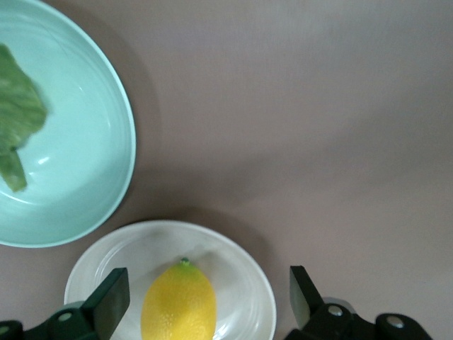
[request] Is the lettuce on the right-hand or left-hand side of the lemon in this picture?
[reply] left
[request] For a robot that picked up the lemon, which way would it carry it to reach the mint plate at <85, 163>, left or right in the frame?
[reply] left
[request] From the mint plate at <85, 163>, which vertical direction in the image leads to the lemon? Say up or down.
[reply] down
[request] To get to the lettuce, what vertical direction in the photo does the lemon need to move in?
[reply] up
